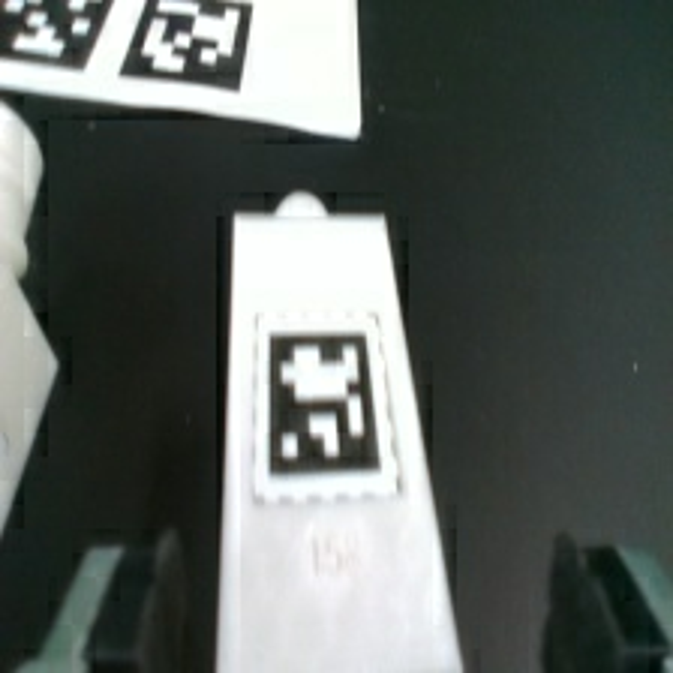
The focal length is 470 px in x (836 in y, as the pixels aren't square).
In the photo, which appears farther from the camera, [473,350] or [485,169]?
[485,169]

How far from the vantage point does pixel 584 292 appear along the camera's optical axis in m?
0.16

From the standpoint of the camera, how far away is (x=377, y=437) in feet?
0.28

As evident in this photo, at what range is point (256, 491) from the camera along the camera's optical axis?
0.08 metres

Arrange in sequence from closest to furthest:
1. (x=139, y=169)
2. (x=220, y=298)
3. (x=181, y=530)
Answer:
(x=181, y=530)
(x=220, y=298)
(x=139, y=169)

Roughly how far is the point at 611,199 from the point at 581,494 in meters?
0.09

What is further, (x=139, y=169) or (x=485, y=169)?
(x=485, y=169)

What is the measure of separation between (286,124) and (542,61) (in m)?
0.13

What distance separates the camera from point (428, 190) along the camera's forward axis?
0.18 metres

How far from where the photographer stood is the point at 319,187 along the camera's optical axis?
0.572 ft

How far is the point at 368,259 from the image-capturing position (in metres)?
0.11

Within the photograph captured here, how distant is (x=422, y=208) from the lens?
175 millimetres

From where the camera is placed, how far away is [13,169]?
120 mm

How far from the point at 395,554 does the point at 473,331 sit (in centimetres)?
8.4

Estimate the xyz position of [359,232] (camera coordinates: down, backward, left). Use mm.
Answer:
(-13, -111, -4)

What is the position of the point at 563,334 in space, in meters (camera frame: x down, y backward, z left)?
(0.001, -0.154, -0.072)

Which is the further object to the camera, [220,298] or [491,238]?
[491,238]

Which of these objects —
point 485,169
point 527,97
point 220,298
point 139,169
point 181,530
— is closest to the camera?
point 181,530

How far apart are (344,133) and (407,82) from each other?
4.1 cm

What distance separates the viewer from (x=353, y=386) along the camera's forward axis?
0.09 meters

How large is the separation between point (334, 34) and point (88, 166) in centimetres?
11.4

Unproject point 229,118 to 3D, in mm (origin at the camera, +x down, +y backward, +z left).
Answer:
(-47, -187, 44)

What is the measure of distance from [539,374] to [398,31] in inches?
5.12
